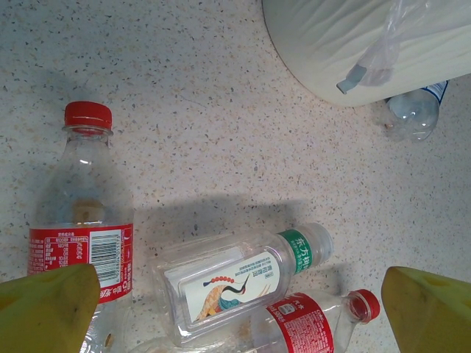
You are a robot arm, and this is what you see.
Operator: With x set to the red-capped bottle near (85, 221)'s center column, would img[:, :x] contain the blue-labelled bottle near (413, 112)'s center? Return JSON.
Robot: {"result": "no"}
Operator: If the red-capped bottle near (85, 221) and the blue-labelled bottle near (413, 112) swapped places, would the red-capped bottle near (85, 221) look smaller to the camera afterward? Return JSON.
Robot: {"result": "yes"}
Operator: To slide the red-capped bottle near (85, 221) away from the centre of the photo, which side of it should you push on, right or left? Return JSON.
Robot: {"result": "right"}
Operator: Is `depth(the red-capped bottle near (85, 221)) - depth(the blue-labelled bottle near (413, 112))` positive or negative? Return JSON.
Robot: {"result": "negative"}
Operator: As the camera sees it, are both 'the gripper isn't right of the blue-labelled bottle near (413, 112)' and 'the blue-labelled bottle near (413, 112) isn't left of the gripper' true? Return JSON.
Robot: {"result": "yes"}
